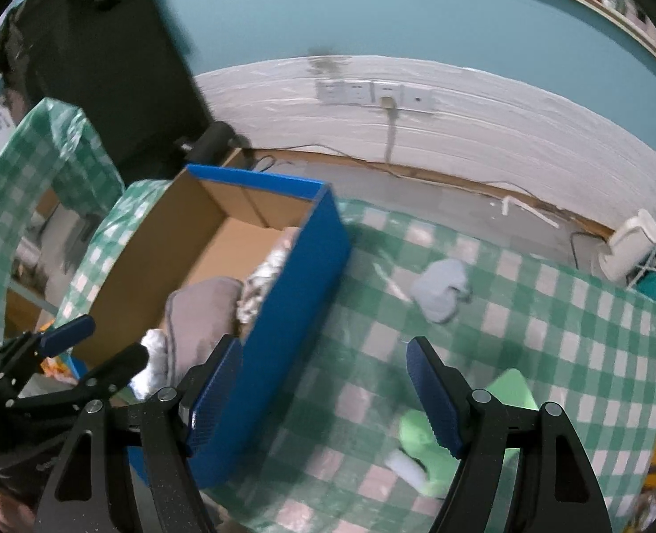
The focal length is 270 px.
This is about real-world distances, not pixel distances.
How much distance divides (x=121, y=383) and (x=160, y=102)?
0.975 metres

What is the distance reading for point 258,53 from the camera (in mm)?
634

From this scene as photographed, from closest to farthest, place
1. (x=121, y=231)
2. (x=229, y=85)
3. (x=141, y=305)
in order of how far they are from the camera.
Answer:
(x=141, y=305), (x=121, y=231), (x=229, y=85)

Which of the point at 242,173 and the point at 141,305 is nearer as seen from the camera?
the point at 242,173

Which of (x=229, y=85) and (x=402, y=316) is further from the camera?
(x=229, y=85)

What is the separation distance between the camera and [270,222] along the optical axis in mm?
352

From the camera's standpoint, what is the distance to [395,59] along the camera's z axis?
0.539 metres

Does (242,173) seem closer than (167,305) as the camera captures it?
Yes

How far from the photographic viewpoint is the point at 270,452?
0.224m

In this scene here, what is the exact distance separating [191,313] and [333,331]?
0.559ft

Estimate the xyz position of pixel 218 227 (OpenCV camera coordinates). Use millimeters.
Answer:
(-168, -60, 395)

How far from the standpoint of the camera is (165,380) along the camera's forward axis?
0.254 meters

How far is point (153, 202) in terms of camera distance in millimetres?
474

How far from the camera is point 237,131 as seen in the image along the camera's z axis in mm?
975

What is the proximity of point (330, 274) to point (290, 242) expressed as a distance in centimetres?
5.7

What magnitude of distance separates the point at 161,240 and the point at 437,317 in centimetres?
34.9

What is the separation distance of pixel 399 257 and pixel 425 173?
0.653m

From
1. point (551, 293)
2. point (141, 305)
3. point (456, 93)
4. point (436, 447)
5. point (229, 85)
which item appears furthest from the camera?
point (229, 85)

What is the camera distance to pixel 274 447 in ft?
0.743

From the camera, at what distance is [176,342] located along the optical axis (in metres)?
0.284

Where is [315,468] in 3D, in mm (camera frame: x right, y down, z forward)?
(-12, 198, 216)

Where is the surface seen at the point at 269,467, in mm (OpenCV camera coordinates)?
(-58, 201, 216)

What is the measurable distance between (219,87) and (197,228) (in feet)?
2.496
